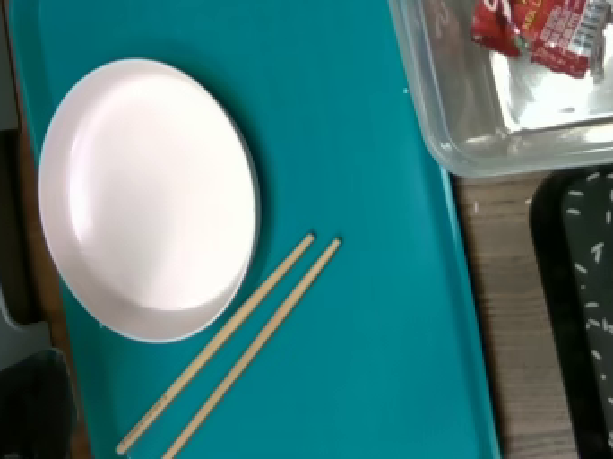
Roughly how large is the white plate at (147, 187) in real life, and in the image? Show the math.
Actual size ≈ 19.0 cm
Edge pixels: (147, 61), (147, 341)
Size in pixels = 341 - 61 = 280 px
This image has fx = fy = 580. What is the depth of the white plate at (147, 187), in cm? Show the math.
Depth = focal length × actual size / size in pixels = 580 × 19.0 / 280 = 39.4 cm
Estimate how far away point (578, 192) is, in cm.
28.9
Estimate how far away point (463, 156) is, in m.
0.211
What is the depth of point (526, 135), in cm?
30.0
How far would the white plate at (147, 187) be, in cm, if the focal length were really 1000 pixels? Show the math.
Depth = focal length × actual size / size in pixels = 1000 × 19.0 / 280 = 67.9 cm
